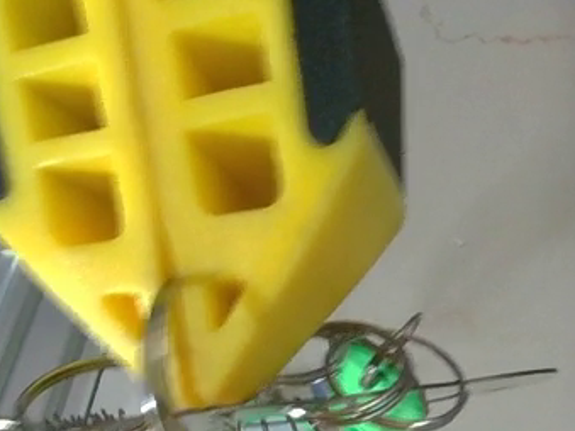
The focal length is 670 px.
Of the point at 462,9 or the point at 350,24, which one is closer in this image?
the point at 350,24

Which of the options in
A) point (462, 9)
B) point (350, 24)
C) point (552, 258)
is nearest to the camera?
point (350, 24)

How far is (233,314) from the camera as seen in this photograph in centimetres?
7.6

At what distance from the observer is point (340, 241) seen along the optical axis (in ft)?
0.256

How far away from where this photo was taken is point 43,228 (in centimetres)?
8.1

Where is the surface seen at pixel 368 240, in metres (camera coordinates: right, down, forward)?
(0.010, 0.003, 0.083)

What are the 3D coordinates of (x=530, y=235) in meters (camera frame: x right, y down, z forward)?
(0.124, 0.010, 0.340)

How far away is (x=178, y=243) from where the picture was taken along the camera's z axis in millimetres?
77

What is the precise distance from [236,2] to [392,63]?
0.026 m

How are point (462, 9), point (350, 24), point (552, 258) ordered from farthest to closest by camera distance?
1. point (462, 9)
2. point (552, 258)
3. point (350, 24)

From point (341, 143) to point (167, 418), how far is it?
3.8cm

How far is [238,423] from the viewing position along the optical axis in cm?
8.5

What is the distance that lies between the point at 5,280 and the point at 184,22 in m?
0.300

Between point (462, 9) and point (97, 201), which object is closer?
point (97, 201)

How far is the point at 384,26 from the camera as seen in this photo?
0.087 m

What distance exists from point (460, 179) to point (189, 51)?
30.5cm

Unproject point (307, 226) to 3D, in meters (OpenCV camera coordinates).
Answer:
(0.002, 0.001, 0.073)

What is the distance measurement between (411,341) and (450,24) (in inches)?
9.13

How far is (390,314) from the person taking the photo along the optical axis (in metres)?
0.316

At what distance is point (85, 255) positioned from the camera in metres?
0.080

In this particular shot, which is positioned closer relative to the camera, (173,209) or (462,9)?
(173,209)

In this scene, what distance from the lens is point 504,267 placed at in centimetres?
32.9
